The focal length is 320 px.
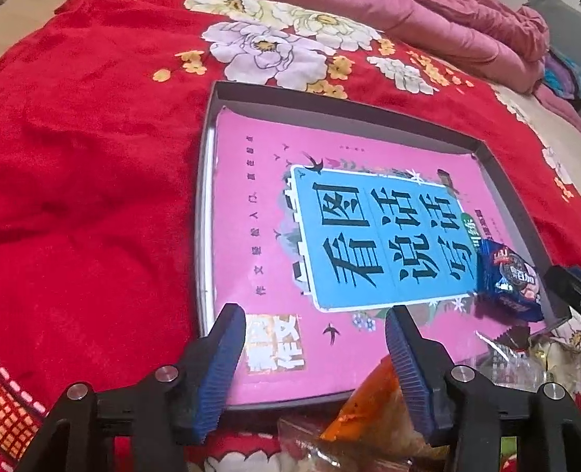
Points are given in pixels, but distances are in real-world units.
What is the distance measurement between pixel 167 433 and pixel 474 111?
48.8 cm

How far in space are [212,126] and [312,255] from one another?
0.390 feet

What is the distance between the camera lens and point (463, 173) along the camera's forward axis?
30.8cm

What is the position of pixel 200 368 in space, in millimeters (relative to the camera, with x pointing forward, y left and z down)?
(83, 26, 37)

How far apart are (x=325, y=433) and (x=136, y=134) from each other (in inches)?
8.62

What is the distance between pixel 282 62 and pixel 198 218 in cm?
24.6

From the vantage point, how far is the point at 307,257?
0.655 ft

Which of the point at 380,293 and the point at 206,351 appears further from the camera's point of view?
the point at 380,293

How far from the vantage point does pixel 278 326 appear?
0.558 feet

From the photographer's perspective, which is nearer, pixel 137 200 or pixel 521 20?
pixel 137 200

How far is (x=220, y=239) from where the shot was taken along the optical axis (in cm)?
18.8

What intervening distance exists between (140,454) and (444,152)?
35.9 cm

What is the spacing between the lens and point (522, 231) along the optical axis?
0.27 m

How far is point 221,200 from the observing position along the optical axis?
20.2 cm

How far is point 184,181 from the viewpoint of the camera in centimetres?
19.7

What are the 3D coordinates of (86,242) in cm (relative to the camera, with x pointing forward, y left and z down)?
(16.7, 12.5, 0.4)

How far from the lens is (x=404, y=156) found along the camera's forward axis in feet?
0.96

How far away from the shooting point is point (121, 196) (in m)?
0.18

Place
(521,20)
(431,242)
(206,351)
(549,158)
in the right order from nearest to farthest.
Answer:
1. (206,351)
2. (431,242)
3. (549,158)
4. (521,20)

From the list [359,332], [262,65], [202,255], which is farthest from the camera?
[262,65]

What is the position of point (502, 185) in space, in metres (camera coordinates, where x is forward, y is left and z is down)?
(0.295, -0.232, -0.055)

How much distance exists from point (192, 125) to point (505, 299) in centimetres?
27.9

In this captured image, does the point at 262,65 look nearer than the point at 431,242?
No
